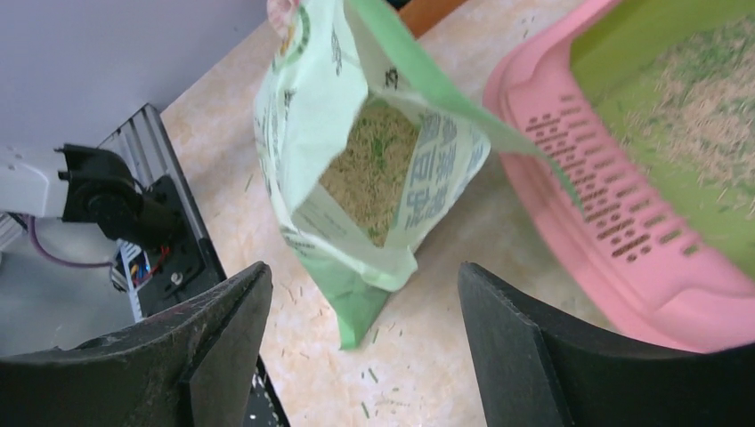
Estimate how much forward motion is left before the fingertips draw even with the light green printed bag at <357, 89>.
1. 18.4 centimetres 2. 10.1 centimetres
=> 2
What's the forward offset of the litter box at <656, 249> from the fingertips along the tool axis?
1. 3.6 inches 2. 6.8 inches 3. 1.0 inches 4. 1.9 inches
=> 4
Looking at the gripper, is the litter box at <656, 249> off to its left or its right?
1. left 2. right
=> 2
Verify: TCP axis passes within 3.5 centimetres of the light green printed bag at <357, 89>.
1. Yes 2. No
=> 1
